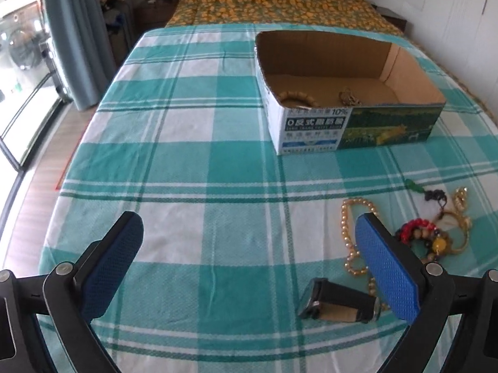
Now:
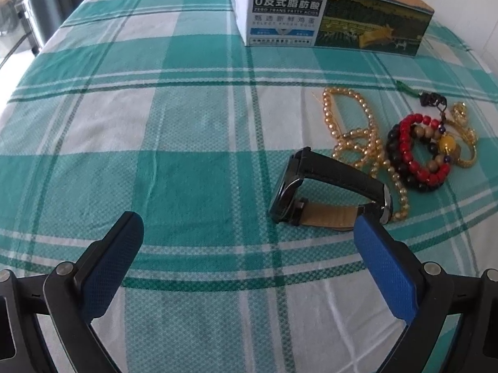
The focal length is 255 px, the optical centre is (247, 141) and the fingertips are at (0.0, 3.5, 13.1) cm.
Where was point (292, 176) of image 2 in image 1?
[314, 300]
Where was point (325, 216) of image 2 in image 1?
[335, 313]
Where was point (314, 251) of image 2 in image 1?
[326, 334]
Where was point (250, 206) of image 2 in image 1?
[284, 306]
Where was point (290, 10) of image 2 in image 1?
[317, 126]
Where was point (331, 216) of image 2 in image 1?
[339, 313]
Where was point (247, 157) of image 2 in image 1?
[282, 270]
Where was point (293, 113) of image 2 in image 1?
[317, 229]
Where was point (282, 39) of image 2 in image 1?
[309, 148]
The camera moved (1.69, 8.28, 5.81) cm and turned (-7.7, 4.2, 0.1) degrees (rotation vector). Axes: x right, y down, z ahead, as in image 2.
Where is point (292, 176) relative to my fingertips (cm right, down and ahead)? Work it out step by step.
Same point in image 1: (314, 300)
Lens distortion: too large to triangulate
Depth by eye ≈ 12.8 cm
Right of the camera = (x - centre x) * depth / focal length = (292 - 247) * 12.8 / 255 = 2.3 cm
Down from the camera = (y - centre y) * depth / focal length = (176 - 141) * 12.8 / 255 = 1.8 cm
From the fingertips = (right, down, depth) - fingertips = (2.3, 1.8, 12.8) - (0.0, 3.5, 13.1) = (2.3, -1.7, -0.3) cm
Would the fingertips close on that exact spot? maybe
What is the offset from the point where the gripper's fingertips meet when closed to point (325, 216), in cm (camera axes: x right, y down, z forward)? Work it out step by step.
Same point in image 1: (335, 313)
Lens distortion: too large to triangulate
Depth by eye ≈ 15.2 cm
Right of the camera ≈ 5.0 cm
Down from the camera ≈ 4.7 cm
From the fingertips = (right, down, depth) - fingertips = (5.0, 4.7, 15.2) - (0.0, 3.5, 13.1) = (5.0, 1.2, 2.1) cm
Would the fingertips close on that exact spot? no
